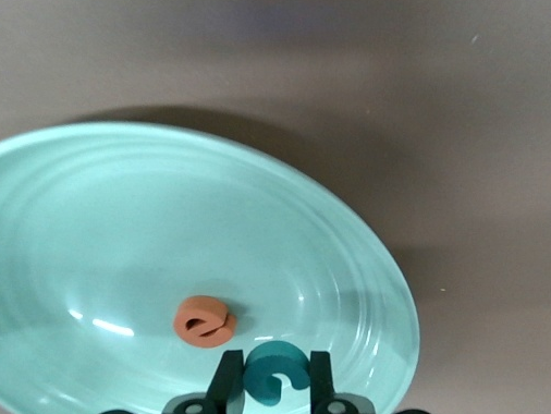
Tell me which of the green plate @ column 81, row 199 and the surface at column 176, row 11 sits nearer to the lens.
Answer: The surface at column 176, row 11.
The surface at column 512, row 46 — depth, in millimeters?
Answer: About 125 millimeters.
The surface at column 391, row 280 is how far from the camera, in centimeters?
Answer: About 14.6 centimeters.
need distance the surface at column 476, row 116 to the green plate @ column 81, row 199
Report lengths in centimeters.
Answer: About 14.4 centimeters.
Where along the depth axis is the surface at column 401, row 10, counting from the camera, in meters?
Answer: About 0.123 meters.
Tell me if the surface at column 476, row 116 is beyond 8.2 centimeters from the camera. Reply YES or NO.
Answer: YES.
